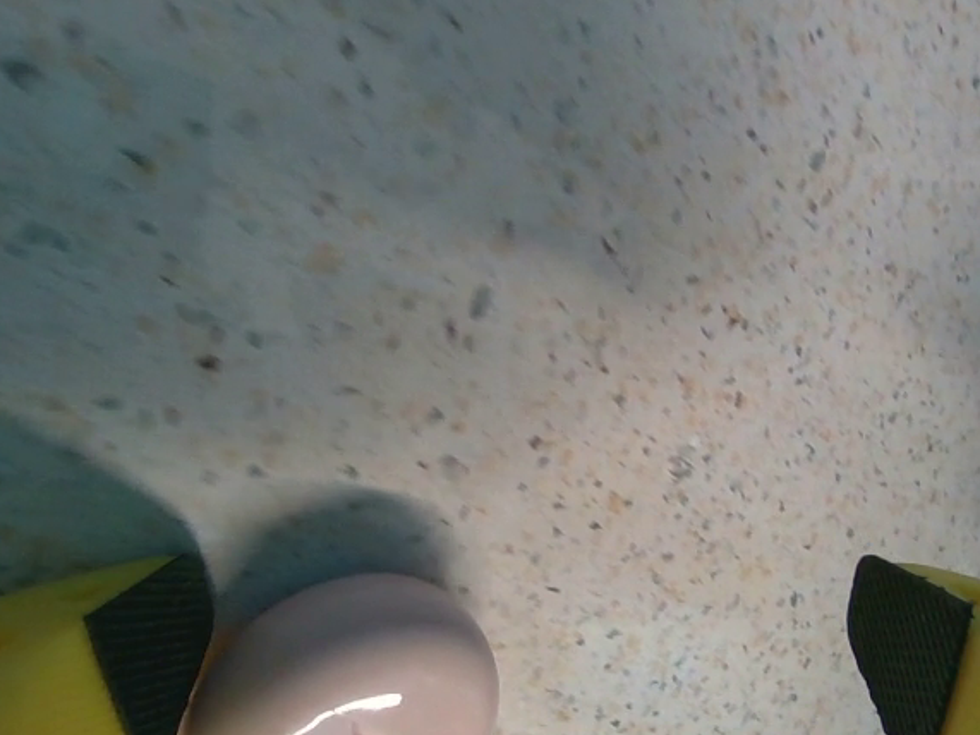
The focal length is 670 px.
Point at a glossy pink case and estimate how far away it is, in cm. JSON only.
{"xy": [349, 668], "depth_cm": 9.0}
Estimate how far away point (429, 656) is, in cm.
9.7
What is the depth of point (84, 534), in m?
0.09
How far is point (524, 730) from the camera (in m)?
0.14
